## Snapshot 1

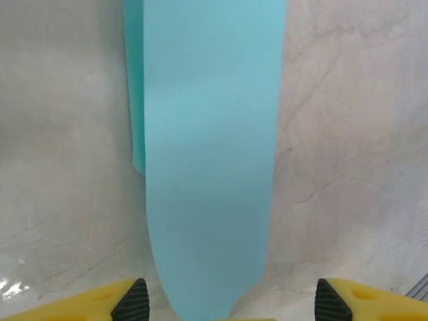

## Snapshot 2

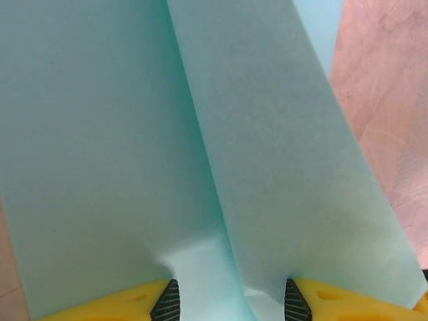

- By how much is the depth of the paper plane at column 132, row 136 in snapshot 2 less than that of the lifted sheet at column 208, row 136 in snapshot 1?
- 10.7 cm
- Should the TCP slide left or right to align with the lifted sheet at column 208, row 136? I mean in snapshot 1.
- Left
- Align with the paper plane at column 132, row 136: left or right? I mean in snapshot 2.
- Left
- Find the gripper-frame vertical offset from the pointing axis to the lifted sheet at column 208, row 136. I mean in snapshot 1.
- 1.1 cm up
